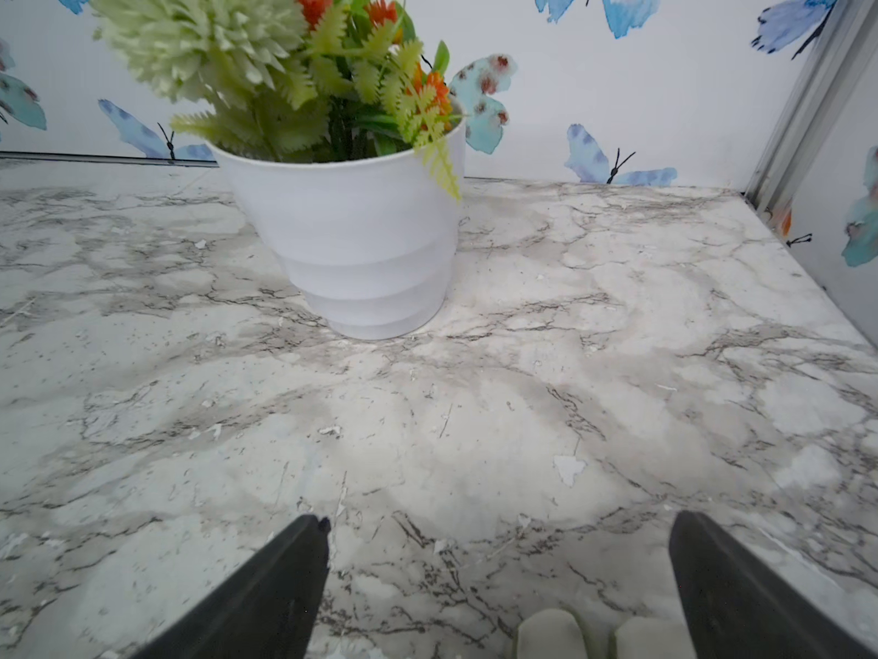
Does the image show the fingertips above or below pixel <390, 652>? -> above
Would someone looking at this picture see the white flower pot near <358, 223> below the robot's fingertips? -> no
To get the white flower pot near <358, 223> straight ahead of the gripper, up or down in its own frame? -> up
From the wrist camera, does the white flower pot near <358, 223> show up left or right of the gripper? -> left
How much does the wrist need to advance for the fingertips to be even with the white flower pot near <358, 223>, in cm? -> 10.7 centimetres
